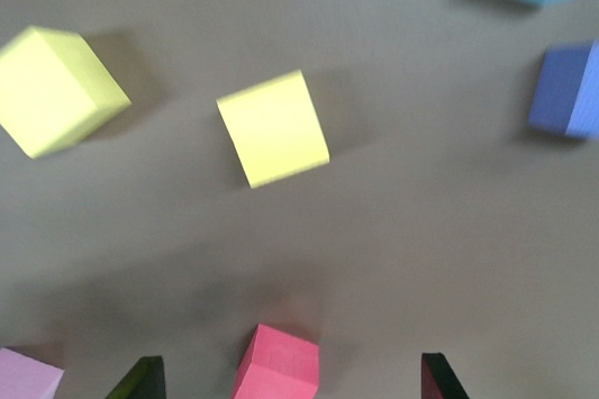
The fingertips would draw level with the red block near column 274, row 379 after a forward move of 18 centimeters.
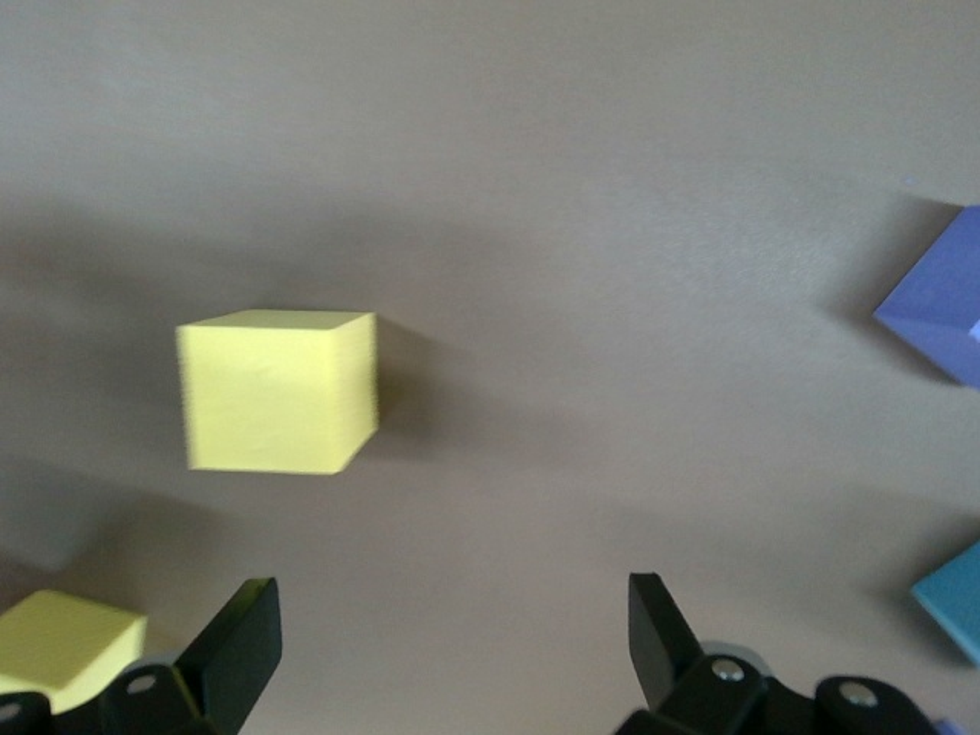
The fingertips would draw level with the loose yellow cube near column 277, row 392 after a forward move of 8 centimeters.
